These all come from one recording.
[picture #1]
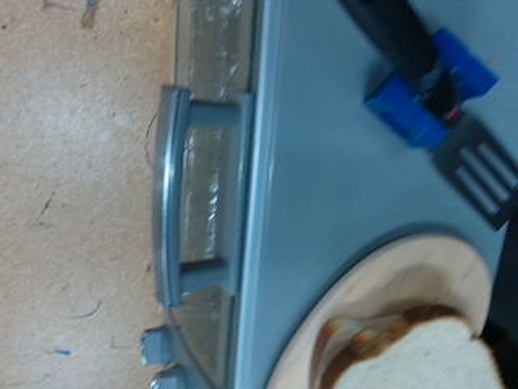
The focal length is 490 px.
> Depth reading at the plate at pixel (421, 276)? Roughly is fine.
32 cm
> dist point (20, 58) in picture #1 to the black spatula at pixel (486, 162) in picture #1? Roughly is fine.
41 cm
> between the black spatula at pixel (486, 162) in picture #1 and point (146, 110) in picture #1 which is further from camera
Point (146, 110) in picture #1
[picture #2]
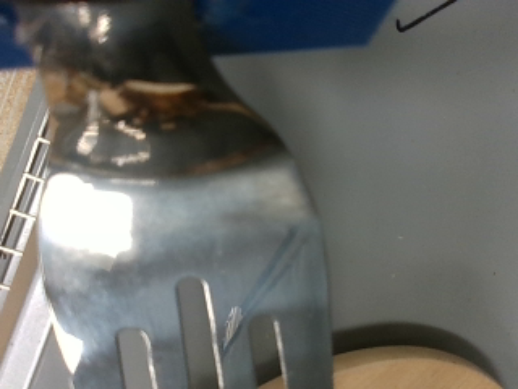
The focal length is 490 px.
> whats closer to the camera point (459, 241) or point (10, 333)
Point (10, 333)
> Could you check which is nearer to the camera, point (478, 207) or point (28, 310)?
Point (28, 310)
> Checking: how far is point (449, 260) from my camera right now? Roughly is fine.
16 cm
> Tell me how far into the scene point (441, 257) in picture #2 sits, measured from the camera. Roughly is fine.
16 cm
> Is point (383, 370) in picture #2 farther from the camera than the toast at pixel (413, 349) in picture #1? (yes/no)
No
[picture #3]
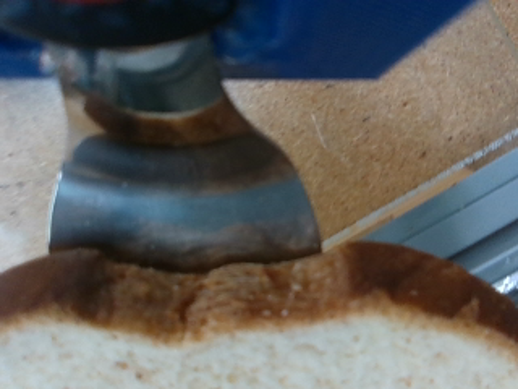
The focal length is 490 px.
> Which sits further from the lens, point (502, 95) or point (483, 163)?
Point (502, 95)
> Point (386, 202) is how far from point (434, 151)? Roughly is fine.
3 cm
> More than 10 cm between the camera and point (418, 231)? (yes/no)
Yes
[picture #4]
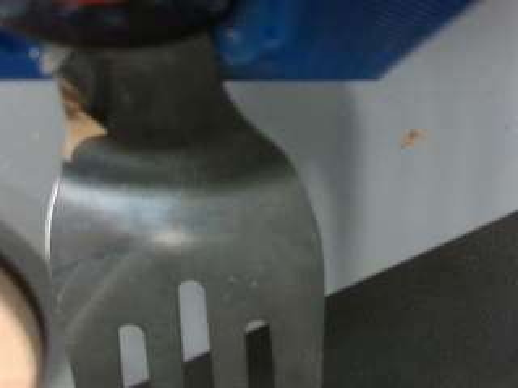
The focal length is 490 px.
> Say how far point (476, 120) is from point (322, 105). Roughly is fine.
4 cm
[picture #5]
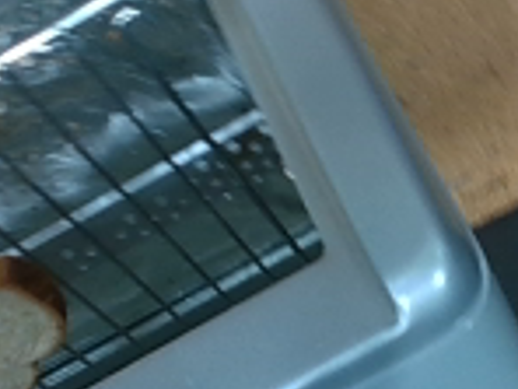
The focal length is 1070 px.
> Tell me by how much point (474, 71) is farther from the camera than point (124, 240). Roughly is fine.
10 cm
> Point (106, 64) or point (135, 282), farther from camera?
Point (135, 282)
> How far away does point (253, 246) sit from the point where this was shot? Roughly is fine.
45 cm
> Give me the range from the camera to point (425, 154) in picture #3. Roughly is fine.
25 cm
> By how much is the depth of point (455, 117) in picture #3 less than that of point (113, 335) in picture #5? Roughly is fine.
20 cm
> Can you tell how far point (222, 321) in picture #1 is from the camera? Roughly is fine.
33 cm
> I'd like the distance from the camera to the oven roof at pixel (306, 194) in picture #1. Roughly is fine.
30 cm
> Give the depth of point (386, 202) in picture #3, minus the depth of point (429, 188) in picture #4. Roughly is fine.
11 cm
